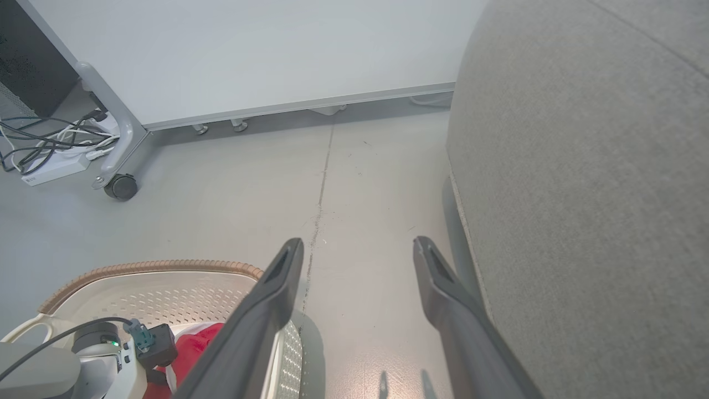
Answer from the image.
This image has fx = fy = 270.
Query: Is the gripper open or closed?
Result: The gripper is open, with a gap between its two fingers.
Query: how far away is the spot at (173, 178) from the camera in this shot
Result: Maybe 62.1 centimeters.
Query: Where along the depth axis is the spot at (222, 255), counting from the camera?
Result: I'd say 46.5 centimeters.
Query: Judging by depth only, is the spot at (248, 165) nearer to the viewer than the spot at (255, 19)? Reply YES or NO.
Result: NO
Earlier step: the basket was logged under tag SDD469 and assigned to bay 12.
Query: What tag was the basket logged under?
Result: The basket was logged under tag SDD469.
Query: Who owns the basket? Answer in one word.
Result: Unknown
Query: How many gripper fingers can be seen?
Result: Two fingers
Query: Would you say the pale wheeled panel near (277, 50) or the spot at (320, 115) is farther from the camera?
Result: The spot at (320, 115) is more distant.
